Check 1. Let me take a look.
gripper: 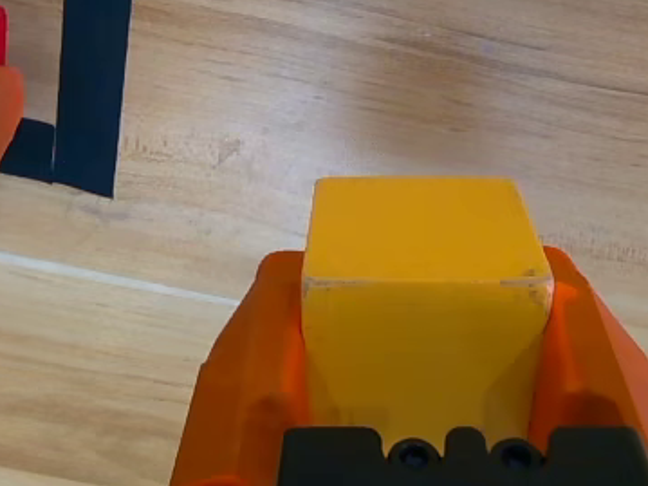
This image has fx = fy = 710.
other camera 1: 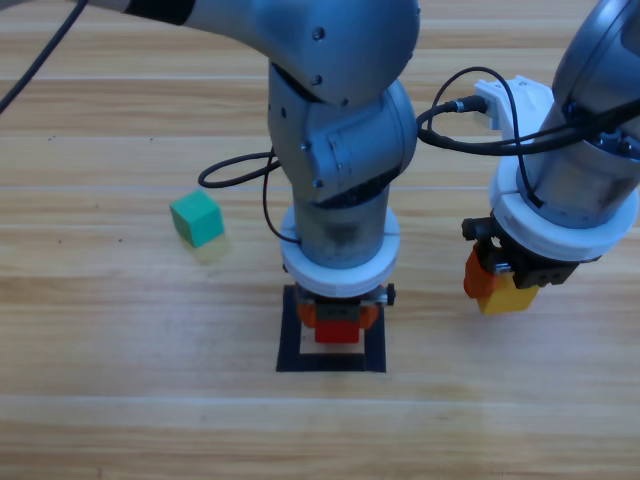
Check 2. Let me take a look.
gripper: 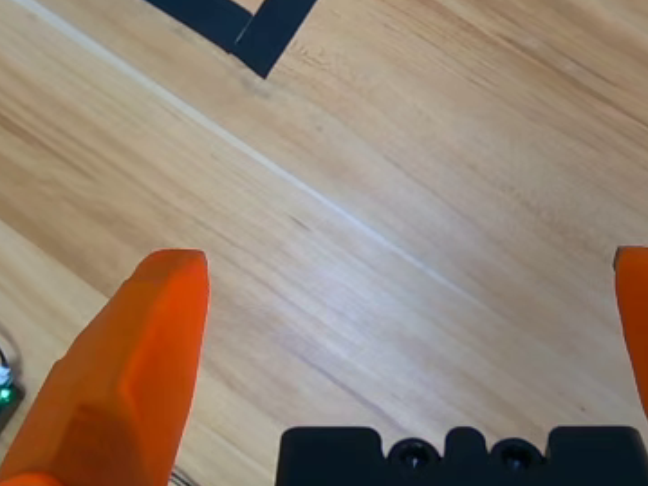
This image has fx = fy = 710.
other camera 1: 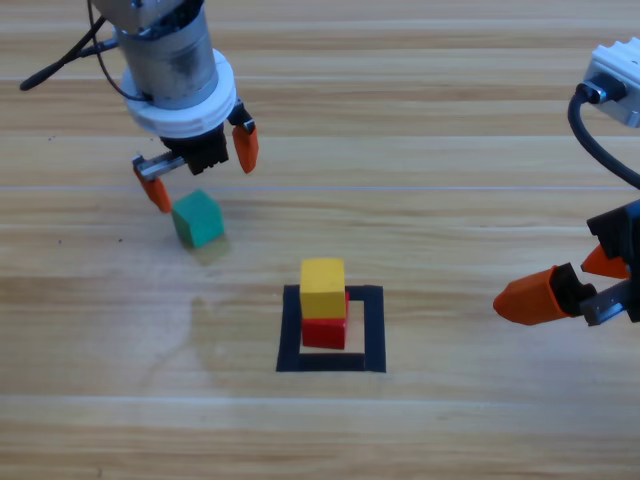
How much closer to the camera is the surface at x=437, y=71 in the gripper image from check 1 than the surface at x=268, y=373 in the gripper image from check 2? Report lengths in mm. 96 mm
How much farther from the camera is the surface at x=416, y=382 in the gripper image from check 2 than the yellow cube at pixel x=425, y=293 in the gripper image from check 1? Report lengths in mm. 176 mm
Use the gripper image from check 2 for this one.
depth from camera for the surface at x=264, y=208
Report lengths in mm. 306 mm
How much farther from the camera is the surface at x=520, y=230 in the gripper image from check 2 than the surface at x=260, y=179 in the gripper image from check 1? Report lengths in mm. 54 mm
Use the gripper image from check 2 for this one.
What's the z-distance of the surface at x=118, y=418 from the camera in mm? 105 mm
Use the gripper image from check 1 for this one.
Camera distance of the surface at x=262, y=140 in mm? 224 mm
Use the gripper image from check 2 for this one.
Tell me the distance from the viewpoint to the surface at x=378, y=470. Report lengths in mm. 80 mm
